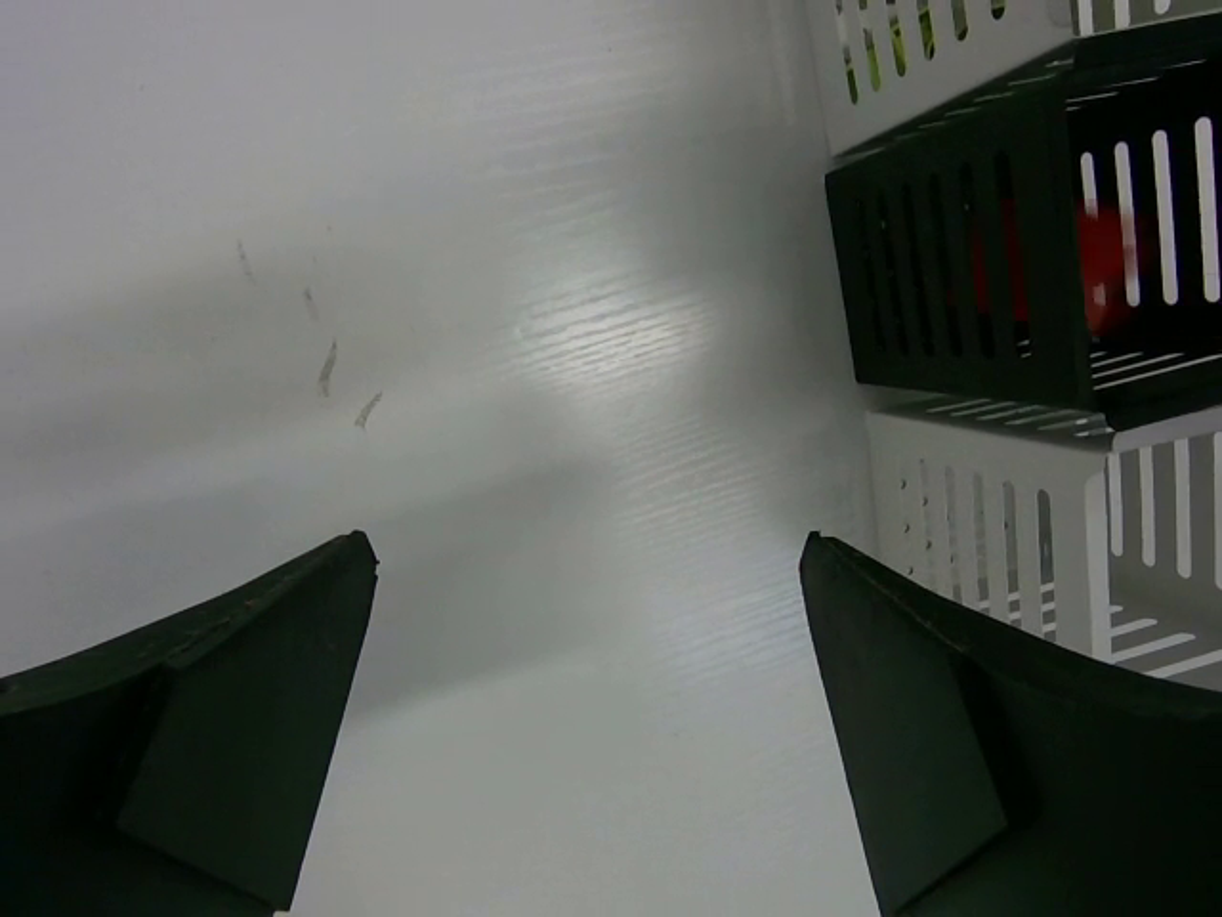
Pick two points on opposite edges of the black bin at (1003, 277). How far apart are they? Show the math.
True size ≈ 7.8 cm
Edges: (1024, 67), (1024, 400)
Size in the image = 400 − 67 = 333 px
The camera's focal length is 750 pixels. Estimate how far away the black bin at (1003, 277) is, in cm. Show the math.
Depth = focal length × true size ÷ size in the image = 750 × 7.8 ÷ 333 = 17.6 cm
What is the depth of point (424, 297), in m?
0.236
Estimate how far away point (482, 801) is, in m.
0.265
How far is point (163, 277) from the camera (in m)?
0.220
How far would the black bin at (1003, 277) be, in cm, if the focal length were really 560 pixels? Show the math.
Depth = focal length × true size ÷ size in the image = 560 × 7.8 ÷ 333 = 13.1 cm
